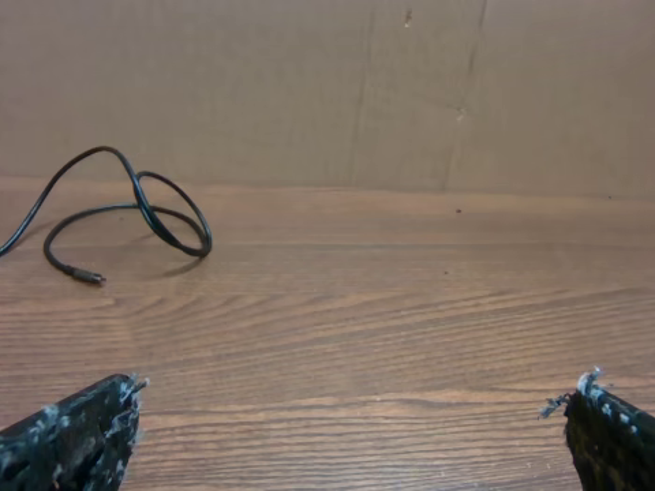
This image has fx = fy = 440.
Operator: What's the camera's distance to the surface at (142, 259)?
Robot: Maybe 17.3 in.
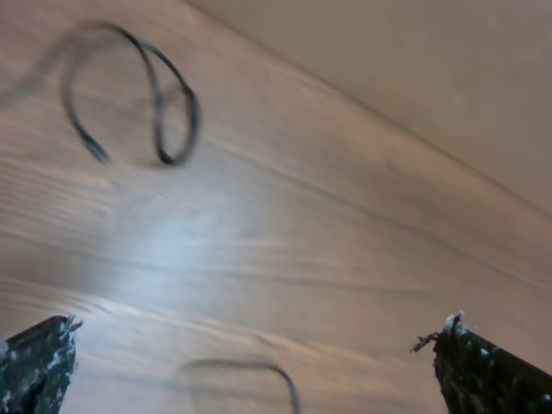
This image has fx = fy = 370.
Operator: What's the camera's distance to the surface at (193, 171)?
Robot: Maybe 17.9 in.
